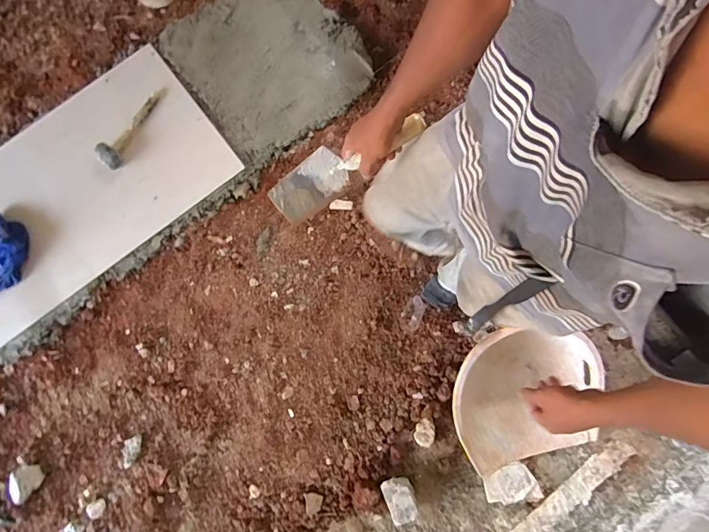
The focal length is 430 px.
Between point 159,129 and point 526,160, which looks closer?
point 526,160

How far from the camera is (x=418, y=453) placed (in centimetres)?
127.2

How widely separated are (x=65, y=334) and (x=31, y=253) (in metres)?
0.27

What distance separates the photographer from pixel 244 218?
1.36 m

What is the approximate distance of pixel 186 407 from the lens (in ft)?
4.19

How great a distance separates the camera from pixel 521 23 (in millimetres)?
286

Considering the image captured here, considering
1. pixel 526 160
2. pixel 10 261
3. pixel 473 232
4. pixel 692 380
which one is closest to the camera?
pixel 692 380

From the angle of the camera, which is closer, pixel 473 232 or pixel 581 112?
pixel 581 112

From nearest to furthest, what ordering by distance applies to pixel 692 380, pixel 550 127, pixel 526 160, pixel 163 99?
pixel 692 380
pixel 550 127
pixel 526 160
pixel 163 99

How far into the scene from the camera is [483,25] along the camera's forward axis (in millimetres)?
450

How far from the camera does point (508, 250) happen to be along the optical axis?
48.1 cm

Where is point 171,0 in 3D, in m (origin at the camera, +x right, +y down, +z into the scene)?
(-0.637, -0.925, 1.422)

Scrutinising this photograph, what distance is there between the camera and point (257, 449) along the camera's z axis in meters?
1.26

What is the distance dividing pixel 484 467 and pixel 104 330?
120.0 cm

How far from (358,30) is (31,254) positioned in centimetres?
128.6

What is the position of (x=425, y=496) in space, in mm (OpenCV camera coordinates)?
(197, 649, 1256)

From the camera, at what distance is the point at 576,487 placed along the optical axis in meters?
1.25

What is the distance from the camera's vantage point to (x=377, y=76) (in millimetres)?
1428

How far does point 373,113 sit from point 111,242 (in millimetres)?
1053

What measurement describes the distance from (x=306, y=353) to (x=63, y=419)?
767 mm

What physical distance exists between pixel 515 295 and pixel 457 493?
892mm

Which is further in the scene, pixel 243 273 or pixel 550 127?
pixel 243 273

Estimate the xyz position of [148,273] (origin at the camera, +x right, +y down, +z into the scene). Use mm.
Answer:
(-660, 25, 1331)
